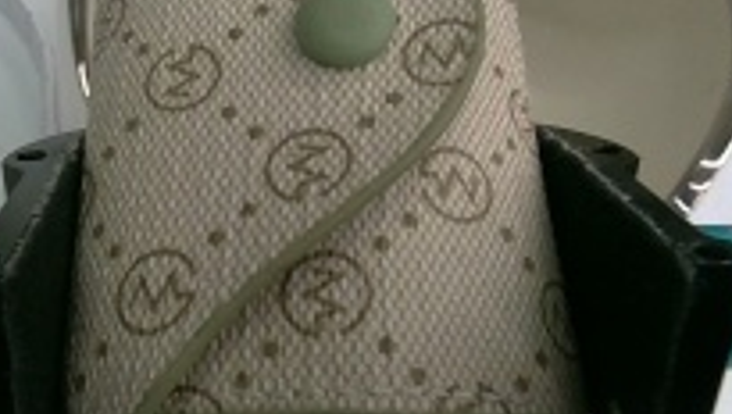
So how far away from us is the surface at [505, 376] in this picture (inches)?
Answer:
About 3.3 inches from the camera.
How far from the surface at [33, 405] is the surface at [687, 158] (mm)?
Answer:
About 119 millimetres, straight-line.
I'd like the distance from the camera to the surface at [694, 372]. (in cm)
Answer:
Maybe 8.1 centimetres.
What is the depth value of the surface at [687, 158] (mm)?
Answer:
About 148 millimetres from the camera.
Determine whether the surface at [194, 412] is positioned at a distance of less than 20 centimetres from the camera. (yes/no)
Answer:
Yes
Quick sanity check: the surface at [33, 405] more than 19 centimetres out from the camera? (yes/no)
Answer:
No
